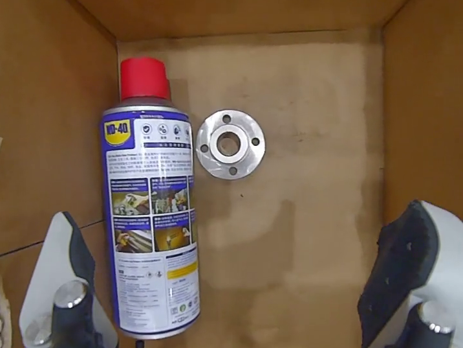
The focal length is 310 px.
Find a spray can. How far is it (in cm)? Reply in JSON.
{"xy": [145, 135], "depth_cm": 19.9}
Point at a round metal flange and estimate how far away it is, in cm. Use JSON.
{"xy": [231, 138], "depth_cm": 25.6}
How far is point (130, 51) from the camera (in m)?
0.255
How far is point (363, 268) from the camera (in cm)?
25.8
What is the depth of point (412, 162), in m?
0.205
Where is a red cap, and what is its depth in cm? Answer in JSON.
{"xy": [145, 74], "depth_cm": 21.1}
